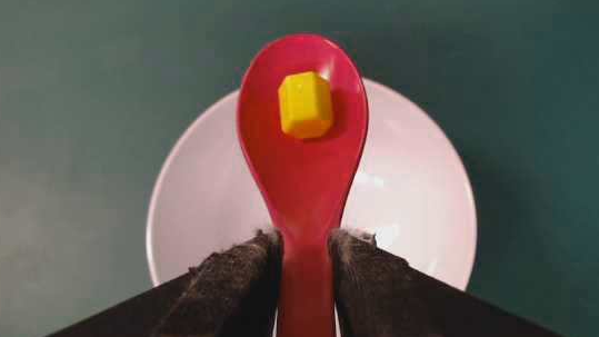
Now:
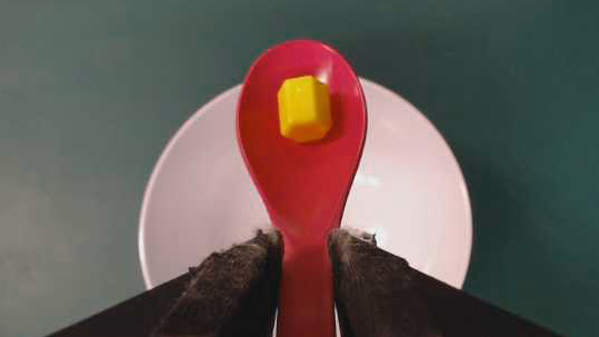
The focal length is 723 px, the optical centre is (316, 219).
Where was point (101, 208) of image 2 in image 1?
[108, 208]
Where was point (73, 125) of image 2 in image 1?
[80, 126]
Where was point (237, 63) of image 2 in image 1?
[242, 65]
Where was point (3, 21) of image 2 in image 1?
[10, 23]
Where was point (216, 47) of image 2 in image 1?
[221, 48]
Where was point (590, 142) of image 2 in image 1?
[592, 142]
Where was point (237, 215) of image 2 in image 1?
[243, 215]
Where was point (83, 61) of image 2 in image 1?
[90, 63]
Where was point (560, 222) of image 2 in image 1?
[563, 221]
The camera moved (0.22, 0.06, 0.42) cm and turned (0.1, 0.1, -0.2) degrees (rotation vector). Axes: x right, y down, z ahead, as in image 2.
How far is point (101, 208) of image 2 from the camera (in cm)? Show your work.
In image 1: (108, 208)
Lens distortion: small
Without the rotation = (108, 208) rotated by (-0.1, -0.1, 0.2) degrees = (107, 209)
Disparity in x = 107 - 101 = 6 px, too small to triangulate
Depth by eye ≈ 41.6 cm
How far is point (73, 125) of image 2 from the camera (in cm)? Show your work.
In image 1: (80, 126)
Lens distortion: small
Without the rotation = (80, 126) rotated by (-0.1, -0.1, 0.2) degrees = (79, 126)
Disparity in x = 79 - 73 = 6 px, too small to triangulate
Depth by eye ≈ 43.2 cm
